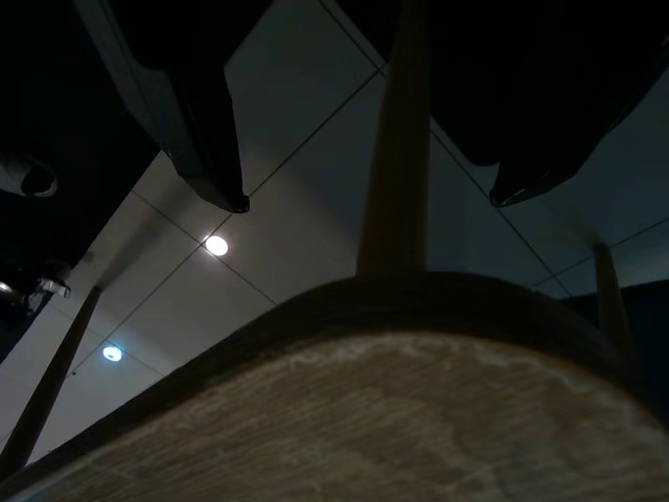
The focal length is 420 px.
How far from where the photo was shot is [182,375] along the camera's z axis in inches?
2.51

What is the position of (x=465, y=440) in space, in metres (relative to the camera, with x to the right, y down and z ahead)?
(0.019, 0.028, 0.063)

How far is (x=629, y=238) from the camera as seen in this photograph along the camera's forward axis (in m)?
0.869

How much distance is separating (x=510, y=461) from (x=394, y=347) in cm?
3.2

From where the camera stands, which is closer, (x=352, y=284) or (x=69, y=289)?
(x=352, y=284)

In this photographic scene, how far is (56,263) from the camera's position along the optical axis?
1.068 meters

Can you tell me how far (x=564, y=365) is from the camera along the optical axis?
5.2 cm

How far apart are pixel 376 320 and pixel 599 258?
0.959m

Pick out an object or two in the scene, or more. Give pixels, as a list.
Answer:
- table leg (395, 136)

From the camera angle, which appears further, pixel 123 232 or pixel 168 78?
pixel 123 232

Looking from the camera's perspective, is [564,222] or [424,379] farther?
[564,222]

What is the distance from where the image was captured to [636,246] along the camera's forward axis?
2.889 ft

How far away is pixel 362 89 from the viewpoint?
758 millimetres

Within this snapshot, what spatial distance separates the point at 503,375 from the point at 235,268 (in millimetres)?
1002

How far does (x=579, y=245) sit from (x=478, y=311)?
37.90 inches

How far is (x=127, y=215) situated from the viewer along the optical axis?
0.972 metres

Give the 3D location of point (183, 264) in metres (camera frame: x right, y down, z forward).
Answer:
(-0.382, 0.028, 1.034)

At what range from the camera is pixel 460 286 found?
0.060 meters
